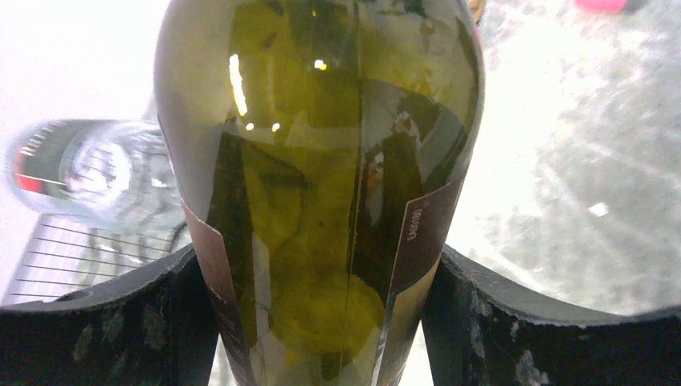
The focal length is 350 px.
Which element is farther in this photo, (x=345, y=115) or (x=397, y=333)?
(x=397, y=333)

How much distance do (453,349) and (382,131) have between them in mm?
77

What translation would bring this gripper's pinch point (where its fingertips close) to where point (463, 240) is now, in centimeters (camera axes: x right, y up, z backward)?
(11.8, -2.4, -16.4)

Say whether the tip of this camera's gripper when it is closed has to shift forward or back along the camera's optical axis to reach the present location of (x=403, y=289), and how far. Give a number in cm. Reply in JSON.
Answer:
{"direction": "back", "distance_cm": 6.7}

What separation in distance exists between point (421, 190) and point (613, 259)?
0.282 m

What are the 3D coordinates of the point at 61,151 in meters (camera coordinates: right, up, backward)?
(-0.204, 0.032, -0.251)

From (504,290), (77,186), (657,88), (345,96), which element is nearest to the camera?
(345,96)

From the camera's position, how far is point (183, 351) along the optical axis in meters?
0.097

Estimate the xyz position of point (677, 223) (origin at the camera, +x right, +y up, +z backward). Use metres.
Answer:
(0.253, -0.021, -0.257)

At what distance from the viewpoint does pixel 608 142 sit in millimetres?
291

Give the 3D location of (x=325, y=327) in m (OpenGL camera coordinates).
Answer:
(-0.003, -0.031, -0.080)

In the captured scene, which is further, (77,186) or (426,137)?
(77,186)

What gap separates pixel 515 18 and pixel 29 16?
1.925 feet

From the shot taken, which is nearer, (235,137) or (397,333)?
(235,137)

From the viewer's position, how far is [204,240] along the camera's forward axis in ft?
0.253

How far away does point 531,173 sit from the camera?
12.12 inches

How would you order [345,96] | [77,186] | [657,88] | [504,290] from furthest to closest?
[657,88] > [77,186] > [504,290] > [345,96]

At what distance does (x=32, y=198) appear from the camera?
27.1 cm

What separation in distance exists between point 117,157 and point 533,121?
1.156 feet

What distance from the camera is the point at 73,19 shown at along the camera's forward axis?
476 millimetres

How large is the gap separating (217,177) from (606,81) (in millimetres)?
371

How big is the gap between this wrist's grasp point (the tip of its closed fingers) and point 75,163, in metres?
0.209

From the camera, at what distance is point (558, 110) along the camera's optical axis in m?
0.316

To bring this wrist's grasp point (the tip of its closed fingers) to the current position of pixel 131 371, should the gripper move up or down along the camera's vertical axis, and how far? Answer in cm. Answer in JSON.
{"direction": "down", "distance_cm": 1.9}

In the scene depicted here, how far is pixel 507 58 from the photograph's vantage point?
13.84 inches

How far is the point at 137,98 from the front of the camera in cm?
56.8

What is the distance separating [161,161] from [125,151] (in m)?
0.027
